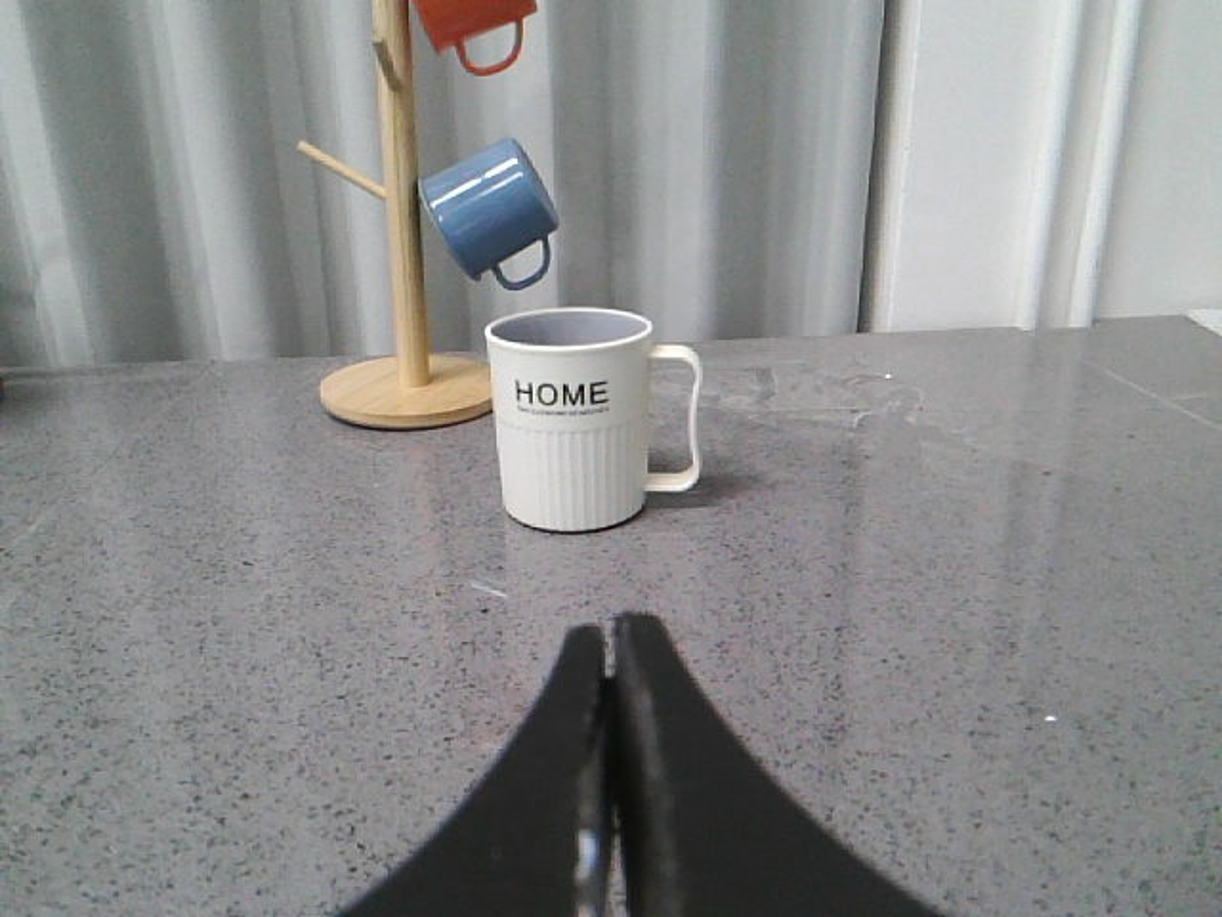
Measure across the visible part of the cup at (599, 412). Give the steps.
Real span ≈ 11.1 cm
Endpoints: (589, 309), (611, 524)
Apparent span = sqrt((611 - 589)^2 + (524 - 309)^2) = 216 px
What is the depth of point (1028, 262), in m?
0.771
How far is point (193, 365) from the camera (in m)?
0.746
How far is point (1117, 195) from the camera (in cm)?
75.7
